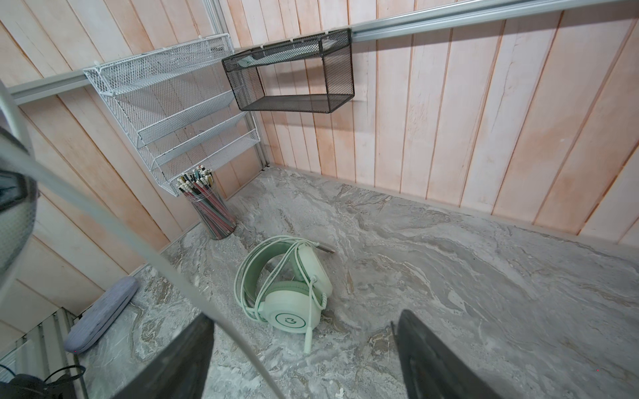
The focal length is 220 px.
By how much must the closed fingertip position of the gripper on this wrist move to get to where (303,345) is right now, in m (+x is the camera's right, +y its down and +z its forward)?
(0.001, 0.194, 0.293)

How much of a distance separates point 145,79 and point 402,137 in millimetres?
635

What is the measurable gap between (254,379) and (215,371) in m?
0.077

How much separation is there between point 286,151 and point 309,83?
277 mm

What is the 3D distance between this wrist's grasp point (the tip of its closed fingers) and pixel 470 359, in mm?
381

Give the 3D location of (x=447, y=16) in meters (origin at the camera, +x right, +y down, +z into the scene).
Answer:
(0.244, -0.283, 0.379)

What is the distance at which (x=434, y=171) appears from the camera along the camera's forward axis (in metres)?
0.563

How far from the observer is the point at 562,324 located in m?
0.335

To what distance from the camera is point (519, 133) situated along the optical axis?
429 millimetres

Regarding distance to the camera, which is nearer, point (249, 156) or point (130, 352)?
point (130, 352)

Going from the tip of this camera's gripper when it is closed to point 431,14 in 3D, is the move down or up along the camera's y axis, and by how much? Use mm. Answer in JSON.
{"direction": "up", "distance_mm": 342}

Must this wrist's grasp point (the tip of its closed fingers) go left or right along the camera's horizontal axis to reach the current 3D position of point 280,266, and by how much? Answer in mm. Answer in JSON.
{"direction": "left", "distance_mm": 46}

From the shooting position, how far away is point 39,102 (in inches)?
18.98

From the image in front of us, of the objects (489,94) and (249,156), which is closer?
(489,94)

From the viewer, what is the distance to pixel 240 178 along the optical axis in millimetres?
901

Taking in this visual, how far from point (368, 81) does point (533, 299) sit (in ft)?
1.674

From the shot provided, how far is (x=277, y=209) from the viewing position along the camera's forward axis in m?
0.692

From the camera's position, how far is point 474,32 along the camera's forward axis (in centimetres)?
39.7

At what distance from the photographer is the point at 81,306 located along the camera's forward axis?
61.4 cm

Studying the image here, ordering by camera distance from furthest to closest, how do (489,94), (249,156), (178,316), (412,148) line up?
(249,156) → (412,148) → (178,316) → (489,94)

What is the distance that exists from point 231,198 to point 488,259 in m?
0.727

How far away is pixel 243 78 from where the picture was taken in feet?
2.209

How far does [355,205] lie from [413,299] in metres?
0.273

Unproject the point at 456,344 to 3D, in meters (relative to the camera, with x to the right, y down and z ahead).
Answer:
(0.235, 0.216, 0.344)

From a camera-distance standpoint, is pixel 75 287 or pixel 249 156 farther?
pixel 249 156

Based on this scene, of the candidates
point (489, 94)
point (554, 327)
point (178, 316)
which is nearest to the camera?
point (554, 327)

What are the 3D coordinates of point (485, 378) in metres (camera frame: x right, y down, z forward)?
(0.251, 0.238, 0.309)
